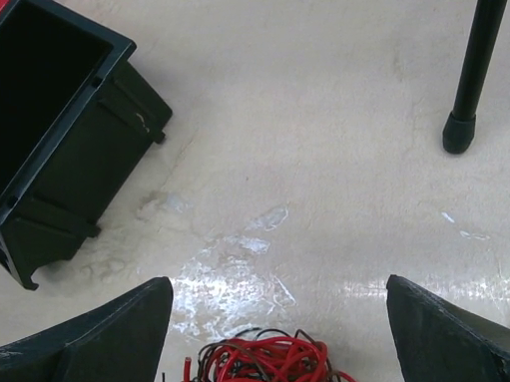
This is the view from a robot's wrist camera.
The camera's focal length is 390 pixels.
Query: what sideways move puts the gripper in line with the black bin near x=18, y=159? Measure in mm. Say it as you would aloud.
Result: left: two hundred twenty-six millimetres
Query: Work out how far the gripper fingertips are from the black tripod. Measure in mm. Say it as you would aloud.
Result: one hundred sixty-six millimetres
